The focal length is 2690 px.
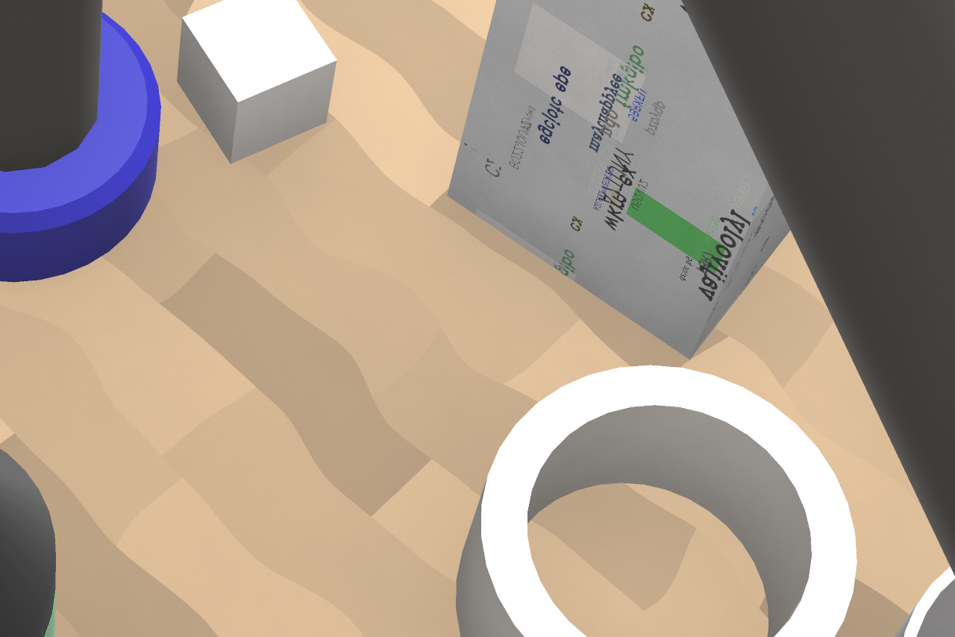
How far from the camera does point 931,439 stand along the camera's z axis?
0.931 ft

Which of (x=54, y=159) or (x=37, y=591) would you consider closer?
(x=37, y=591)

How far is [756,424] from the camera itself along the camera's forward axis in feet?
2.376

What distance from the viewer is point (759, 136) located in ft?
0.975

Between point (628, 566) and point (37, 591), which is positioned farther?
point (628, 566)

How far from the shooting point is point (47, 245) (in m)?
0.750

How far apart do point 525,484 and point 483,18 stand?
19.0 cm

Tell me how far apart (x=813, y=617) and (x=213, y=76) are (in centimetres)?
23.5

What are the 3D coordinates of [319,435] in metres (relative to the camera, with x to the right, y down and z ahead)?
(-0.044, 0.033, 0.758)

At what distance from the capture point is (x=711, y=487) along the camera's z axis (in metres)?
0.753

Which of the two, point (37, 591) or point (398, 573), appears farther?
point (398, 573)

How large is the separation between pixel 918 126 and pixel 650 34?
1.357ft

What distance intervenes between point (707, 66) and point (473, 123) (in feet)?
0.336

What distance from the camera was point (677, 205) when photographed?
734mm

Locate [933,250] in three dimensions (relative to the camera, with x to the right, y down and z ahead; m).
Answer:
(0.047, -0.007, 0.278)

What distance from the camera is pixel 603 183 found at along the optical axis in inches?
29.46

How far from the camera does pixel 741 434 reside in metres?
0.724

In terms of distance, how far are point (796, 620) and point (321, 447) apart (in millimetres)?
145

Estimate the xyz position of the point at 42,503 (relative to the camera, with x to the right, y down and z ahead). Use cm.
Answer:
(-9.6, 4.1, 59.3)

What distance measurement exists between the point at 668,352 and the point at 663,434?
0.179ft

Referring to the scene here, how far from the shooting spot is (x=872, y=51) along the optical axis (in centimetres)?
28.0
